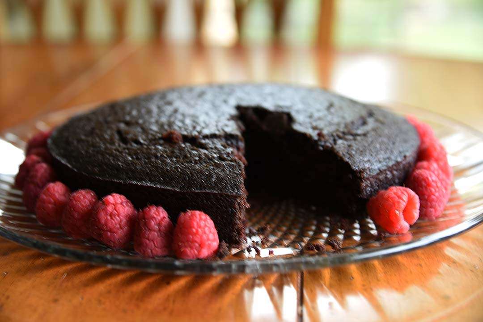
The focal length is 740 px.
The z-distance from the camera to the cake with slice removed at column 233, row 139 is 41.3 cm.
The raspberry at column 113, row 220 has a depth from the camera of 35.0 cm.
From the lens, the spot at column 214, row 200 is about 36.8 cm away.
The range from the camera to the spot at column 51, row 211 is 37.2 cm.
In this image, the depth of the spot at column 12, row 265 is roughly 34.9 cm.
